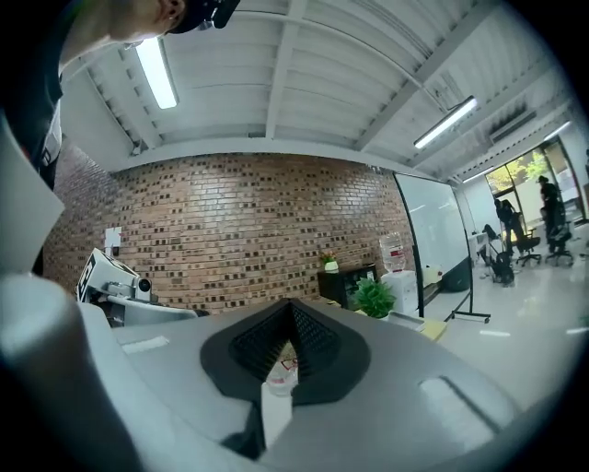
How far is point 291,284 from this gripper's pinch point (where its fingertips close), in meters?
1.239

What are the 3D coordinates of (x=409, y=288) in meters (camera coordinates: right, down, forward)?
(1.213, 0.606, 1.149)

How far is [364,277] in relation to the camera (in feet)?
3.340

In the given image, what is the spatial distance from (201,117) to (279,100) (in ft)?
3.277

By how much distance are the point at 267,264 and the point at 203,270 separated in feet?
1.912

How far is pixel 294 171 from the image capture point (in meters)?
1.582

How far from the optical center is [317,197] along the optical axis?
61.66 inches

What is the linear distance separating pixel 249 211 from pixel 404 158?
3482mm

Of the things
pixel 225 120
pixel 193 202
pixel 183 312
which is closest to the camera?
pixel 183 312

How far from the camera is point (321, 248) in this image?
1423 mm

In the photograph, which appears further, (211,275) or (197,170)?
(197,170)

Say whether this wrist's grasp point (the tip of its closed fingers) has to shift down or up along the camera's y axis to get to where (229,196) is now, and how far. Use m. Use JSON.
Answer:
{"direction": "up", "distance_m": 0.391}

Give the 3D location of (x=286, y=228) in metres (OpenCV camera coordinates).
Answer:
(-0.076, -0.022, 1.382)

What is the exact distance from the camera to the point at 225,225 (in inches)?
48.69

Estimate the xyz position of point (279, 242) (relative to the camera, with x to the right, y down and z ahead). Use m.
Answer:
(-0.144, 0.121, 1.327)

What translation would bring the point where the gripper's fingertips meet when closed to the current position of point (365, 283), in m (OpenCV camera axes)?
(0.352, 0.203, 0.497)

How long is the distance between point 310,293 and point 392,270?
921 millimetres

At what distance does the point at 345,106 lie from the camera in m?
1.400

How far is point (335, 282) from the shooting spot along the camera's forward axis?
3.348 feet

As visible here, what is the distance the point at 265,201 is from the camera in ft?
4.574

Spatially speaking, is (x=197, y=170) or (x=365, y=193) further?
(x=365, y=193)

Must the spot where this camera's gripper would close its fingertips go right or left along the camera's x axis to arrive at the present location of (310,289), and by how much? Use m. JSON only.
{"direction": "right", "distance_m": 0.167}

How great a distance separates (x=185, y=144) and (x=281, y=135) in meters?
1.289

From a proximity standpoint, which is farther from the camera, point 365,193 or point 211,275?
point 365,193

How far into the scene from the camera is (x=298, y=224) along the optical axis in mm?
1423

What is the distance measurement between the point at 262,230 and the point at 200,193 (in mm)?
761

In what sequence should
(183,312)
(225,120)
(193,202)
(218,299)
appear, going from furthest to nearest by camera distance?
(225,120) > (193,202) > (218,299) > (183,312)
